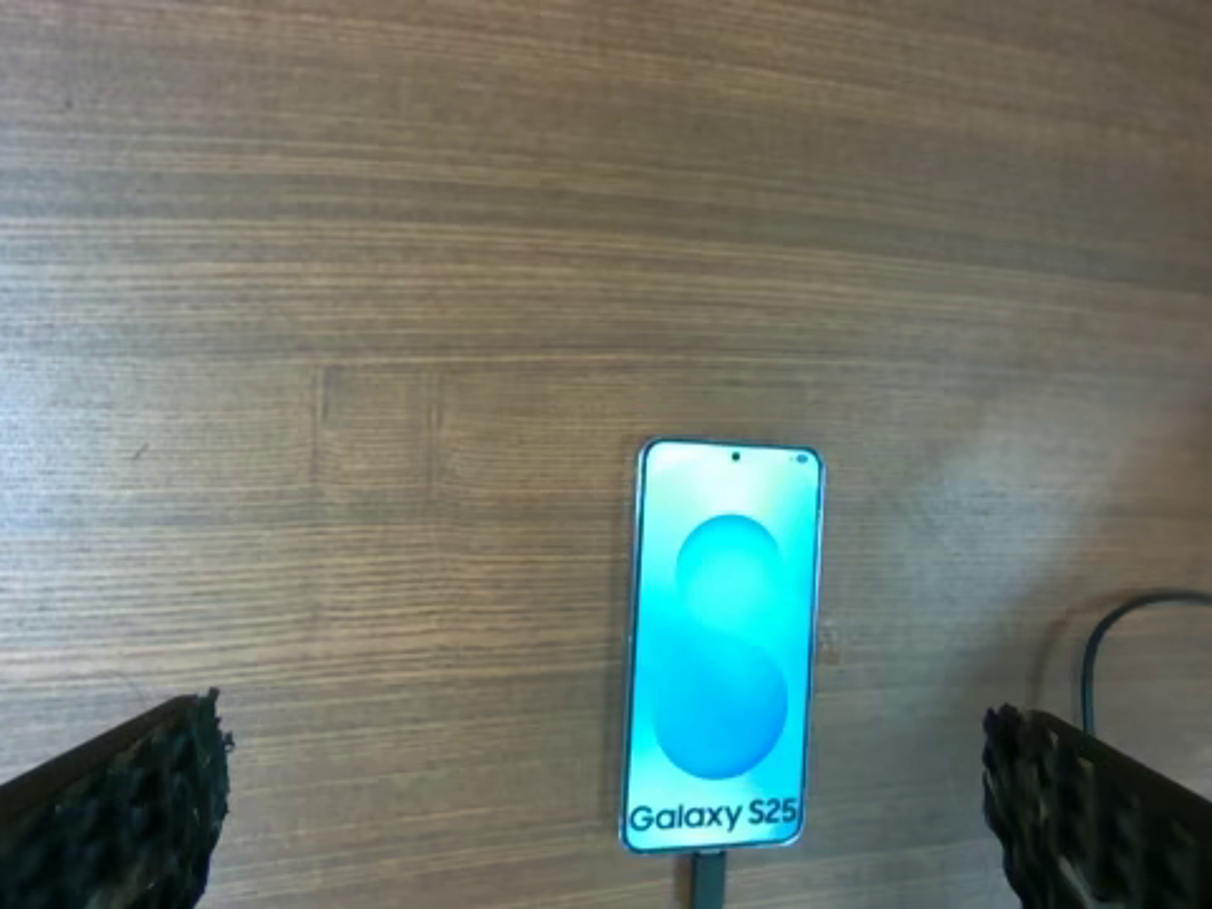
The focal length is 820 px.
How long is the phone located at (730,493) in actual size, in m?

Best guess, 0.144 m.

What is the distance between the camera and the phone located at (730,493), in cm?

Roughly 29.4 cm.

